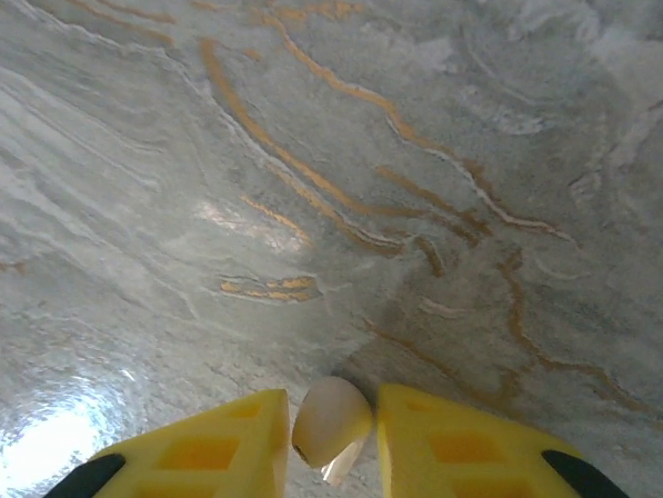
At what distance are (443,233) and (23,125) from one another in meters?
0.098

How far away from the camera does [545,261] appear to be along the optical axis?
0.073 m

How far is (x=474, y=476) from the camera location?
0.059 m

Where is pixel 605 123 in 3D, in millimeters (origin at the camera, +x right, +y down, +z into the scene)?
(40, -18, 63)

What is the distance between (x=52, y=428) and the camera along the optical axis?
0.482 ft

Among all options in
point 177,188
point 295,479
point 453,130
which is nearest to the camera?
point 453,130

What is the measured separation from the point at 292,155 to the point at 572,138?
1.83 inches

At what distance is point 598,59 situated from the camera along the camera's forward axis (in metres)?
0.060

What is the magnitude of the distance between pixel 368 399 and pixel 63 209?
0.283 ft

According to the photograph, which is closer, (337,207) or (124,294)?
(337,207)

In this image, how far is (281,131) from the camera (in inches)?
3.14

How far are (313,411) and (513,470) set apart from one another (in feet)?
0.136

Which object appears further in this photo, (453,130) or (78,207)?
(78,207)

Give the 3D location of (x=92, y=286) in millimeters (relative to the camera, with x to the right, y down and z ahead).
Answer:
(-63, 10, 113)

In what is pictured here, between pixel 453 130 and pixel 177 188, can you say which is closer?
pixel 453 130

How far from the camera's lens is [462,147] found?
0.232 feet

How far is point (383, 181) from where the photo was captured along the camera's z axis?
0.077 meters

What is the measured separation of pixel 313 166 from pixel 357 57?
0.067 feet

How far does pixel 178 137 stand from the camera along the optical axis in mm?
87

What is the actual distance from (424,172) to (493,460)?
0.155ft

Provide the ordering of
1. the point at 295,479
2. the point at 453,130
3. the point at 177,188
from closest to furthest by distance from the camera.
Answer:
the point at 453,130 < the point at 177,188 < the point at 295,479

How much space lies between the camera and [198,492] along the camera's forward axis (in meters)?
0.059

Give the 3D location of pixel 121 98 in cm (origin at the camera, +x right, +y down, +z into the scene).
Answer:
(-4.3, -3.1, 8.8)
